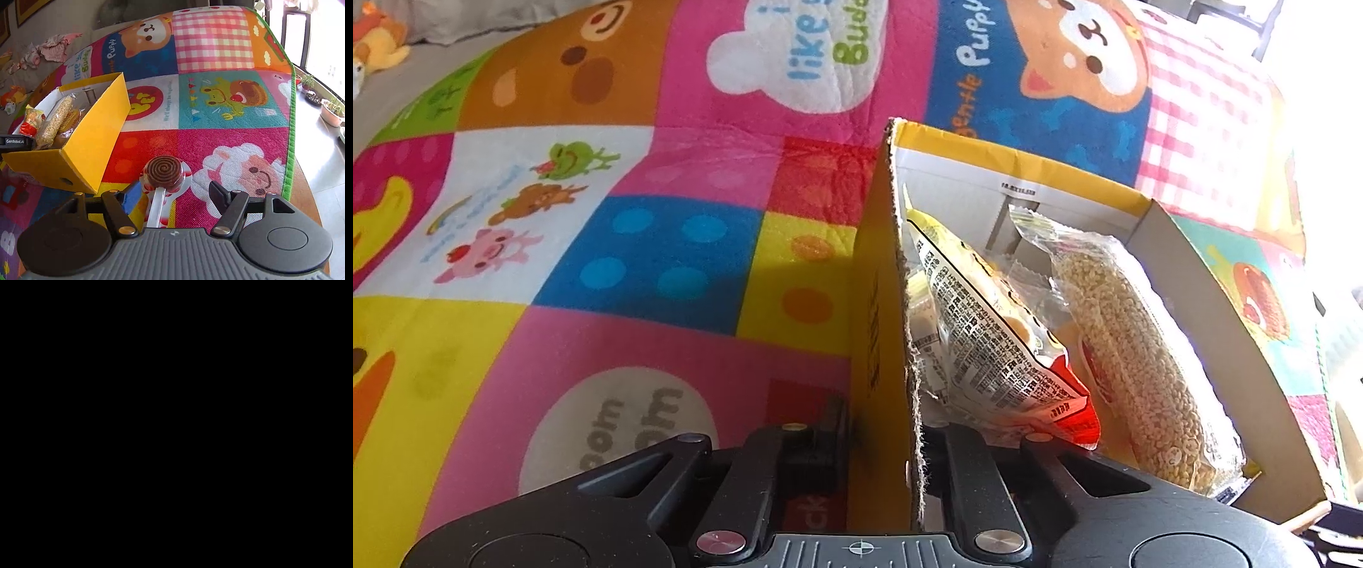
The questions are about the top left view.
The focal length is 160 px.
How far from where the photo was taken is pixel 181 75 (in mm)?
362

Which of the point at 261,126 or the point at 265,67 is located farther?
the point at 265,67

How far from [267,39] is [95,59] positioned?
475 millimetres

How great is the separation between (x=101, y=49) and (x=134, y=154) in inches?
13.74

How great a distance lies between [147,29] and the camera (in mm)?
337

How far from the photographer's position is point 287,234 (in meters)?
0.045

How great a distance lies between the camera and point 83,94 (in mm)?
273

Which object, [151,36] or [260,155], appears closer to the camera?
[260,155]

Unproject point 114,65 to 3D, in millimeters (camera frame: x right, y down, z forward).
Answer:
(-157, -209, 365)

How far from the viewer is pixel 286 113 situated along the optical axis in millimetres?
249

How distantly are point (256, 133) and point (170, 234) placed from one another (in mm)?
219

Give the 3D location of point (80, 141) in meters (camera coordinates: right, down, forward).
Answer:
(-0.095, -0.004, 0.143)

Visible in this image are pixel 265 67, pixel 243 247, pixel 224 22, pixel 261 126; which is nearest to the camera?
pixel 243 247

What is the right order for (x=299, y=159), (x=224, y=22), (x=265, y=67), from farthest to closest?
(x=265, y=67)
(x=224, y=22)
(x=299, y=159)

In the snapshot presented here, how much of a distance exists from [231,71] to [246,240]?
15.07 inches

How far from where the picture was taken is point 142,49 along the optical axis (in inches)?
13.66

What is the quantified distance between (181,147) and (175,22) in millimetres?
334

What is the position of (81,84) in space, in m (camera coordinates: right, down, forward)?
(-0.182, -0.118, 0.259)

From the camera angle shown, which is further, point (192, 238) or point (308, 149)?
point (308, 149)

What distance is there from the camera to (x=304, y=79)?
1375 mm

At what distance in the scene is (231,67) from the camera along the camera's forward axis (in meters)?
0.350

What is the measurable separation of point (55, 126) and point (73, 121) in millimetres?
30

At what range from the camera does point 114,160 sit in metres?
0.209
